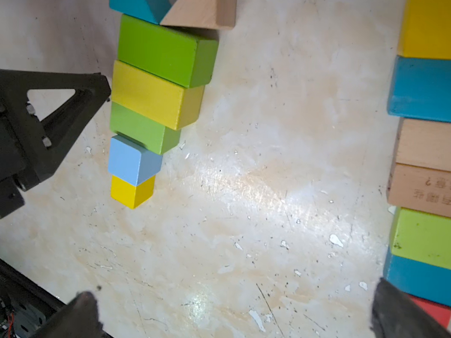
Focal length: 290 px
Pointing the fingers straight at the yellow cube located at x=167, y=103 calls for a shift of 49 mm to the left and 23 mm up.
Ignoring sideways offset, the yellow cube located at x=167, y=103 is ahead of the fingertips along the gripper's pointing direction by 123 mm.
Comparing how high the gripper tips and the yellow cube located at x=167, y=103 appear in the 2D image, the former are lower.
